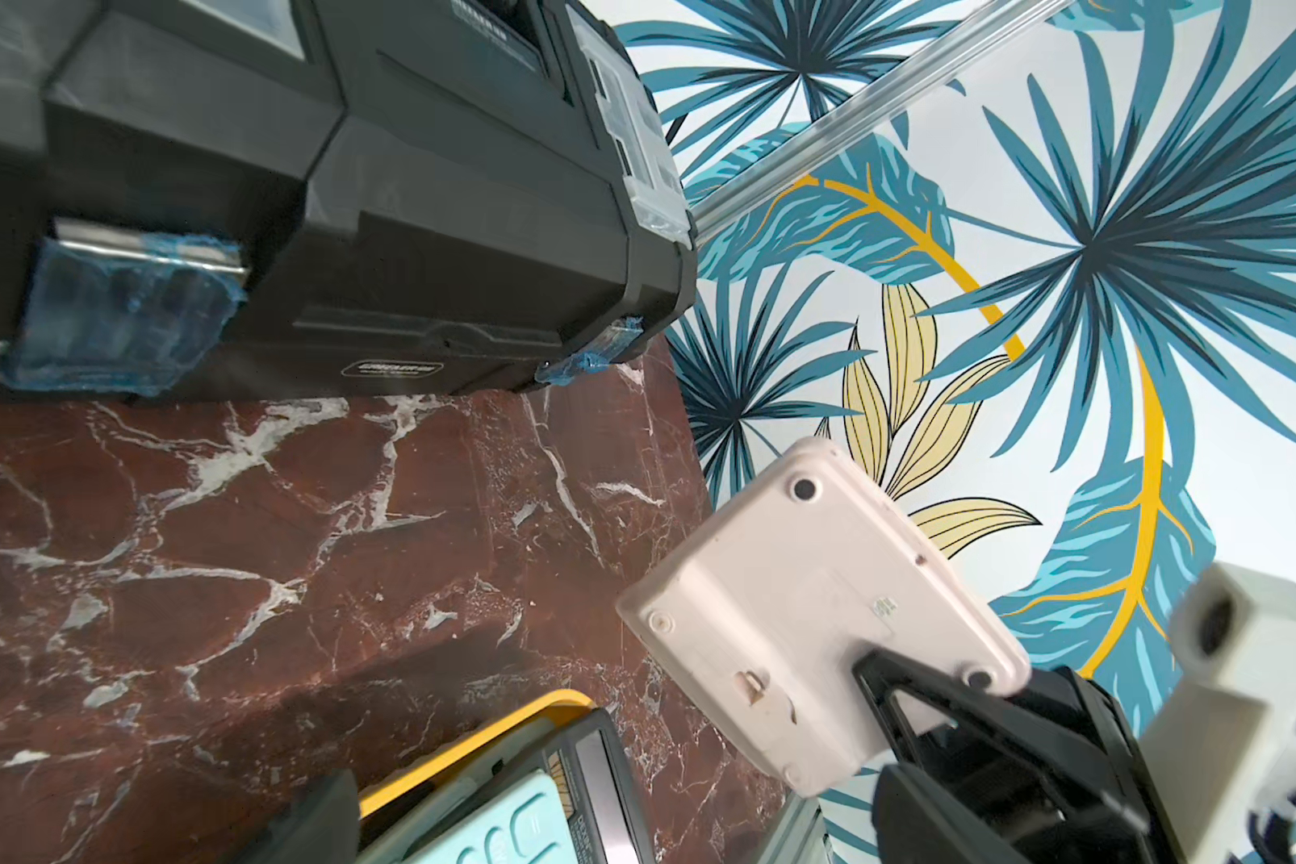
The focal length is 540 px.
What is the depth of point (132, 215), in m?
0.136
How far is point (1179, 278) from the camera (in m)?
0.525
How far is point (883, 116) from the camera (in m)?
0.668
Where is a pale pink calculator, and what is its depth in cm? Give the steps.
Pixel: (806, 612)
Opposite edges: (720, 731), (932, 543)
Size in the image = √((932 − 720)² + (731 − 543)²) = 283 px
Real size ≈ 12.0 cm
Depth = focal length × real size ÷ size in the image = 540 × 12.0 ÷ 283 = 22.9 cm
